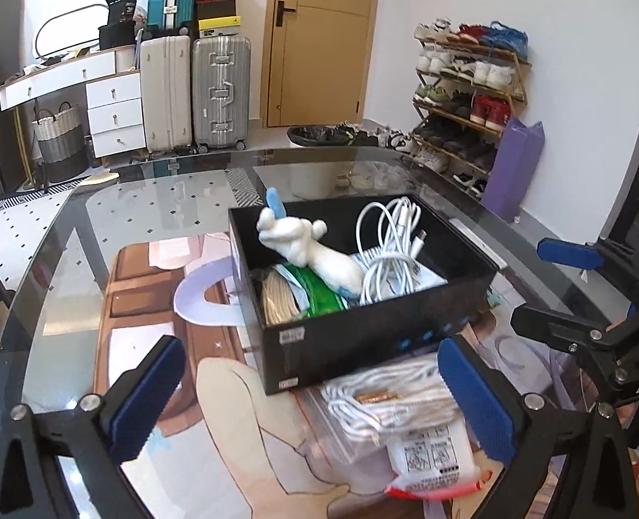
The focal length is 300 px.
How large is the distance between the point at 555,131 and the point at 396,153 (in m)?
1.156

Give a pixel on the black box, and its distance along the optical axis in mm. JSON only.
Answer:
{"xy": [364, 341], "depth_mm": 178}

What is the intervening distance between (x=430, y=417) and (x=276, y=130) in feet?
7.718

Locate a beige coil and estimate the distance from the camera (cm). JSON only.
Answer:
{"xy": [278, 299], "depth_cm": 21.7}

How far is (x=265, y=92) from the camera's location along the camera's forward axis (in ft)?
6.722

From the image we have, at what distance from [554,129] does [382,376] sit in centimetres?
161.1

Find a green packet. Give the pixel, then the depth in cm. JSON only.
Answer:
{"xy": [322, 292], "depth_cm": 21.1}

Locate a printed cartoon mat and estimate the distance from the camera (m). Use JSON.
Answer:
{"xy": [217, 390], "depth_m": 0.180}

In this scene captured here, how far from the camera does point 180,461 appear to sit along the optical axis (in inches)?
5.33

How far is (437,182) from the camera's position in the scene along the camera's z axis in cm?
53.8

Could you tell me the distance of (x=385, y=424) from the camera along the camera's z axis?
13.7 cm

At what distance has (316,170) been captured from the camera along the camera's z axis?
51.6 centimetres

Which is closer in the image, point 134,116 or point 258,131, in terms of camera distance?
point 134,116

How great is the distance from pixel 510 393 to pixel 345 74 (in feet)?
8.726

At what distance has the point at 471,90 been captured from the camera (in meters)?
1.345

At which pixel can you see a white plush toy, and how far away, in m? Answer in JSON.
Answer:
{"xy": [315, 252], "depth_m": 0.218}

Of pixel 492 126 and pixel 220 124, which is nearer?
pixel 492 126

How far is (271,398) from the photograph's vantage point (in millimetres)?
182

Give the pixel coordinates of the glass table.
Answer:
(158, 213)

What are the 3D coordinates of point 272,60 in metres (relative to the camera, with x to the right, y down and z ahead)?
(-0.351, -1.497, 1.891)

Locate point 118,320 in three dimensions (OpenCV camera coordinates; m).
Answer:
(-0.166, 0.052, 0.207)

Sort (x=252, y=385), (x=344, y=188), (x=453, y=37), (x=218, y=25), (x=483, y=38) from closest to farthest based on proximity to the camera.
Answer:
1. (x=252, y=385)
2. (x=344, y=188)
3. (x=483, y=38)
4. (x=453, y=37)
5. (x=218, y=25)

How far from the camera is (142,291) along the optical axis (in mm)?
236
